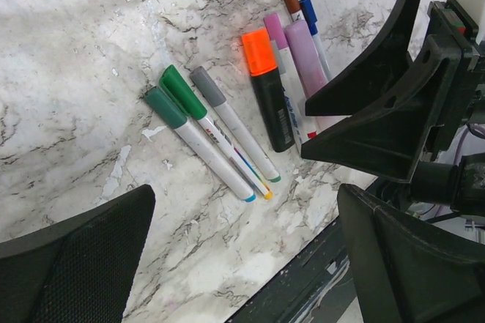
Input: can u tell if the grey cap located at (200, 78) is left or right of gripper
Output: Left, I think.
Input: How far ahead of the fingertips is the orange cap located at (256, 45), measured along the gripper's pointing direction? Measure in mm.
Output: Something like 147 millimeters.
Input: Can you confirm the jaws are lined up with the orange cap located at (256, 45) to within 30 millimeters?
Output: Yes
